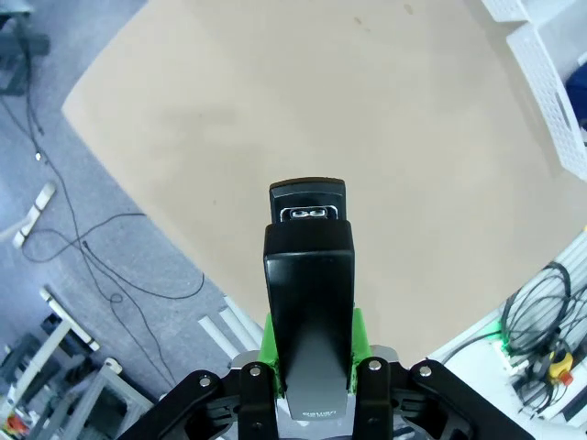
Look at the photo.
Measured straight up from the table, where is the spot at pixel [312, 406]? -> 25.9 cm
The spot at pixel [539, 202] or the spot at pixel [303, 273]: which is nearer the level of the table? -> the spot at pixel [539, 202]
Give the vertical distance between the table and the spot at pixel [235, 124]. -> 0.0 cm
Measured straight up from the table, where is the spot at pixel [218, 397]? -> 27.9 cm
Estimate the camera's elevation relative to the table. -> 34.5 cm
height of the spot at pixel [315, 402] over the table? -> 26.0 cm
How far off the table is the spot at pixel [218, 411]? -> 28.0 cm
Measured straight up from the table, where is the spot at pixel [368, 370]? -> 27.0 cm
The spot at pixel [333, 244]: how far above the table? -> 25.7 cm
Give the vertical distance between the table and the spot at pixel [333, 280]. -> 26.0 cm
